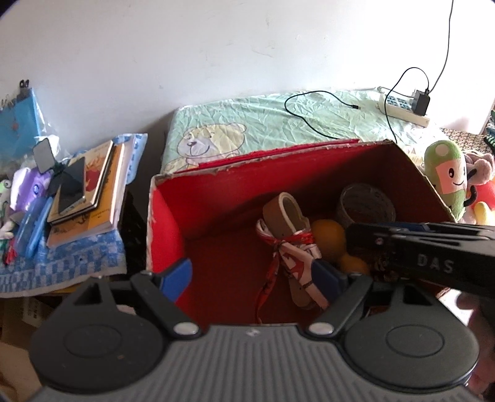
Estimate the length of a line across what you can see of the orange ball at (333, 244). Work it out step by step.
Real size ≈ 5.2 cm
Endpoints: (323, 219), (339, 259)
Size in the image = sqrt((339 - 323)^2 + (259 - 219)^2) = 43 px
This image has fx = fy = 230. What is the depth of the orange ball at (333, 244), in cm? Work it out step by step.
Depth = focal length * real size / size in the image = 230 * 5.2 / 43 = 27.8 cm
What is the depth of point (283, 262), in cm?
24.9
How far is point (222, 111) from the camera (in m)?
0.55
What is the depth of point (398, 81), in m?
0.61
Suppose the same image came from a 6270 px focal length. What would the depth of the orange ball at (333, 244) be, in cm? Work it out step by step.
Depth = focal length * real size / size in the image = 6270 * 5.2 / 43 = 758.2 cm
